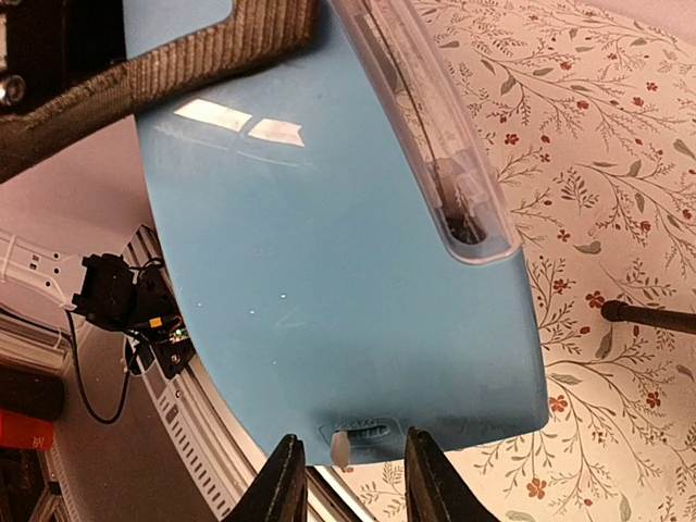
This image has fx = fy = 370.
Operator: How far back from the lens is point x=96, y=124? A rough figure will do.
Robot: 6 cm
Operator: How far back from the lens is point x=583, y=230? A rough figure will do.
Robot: 30 cm
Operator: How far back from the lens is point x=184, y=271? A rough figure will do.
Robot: 8 cm
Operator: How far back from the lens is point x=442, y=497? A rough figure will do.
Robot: 6 cm
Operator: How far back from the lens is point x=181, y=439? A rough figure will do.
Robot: 40 cm
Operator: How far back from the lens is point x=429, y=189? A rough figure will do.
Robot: 7 cm
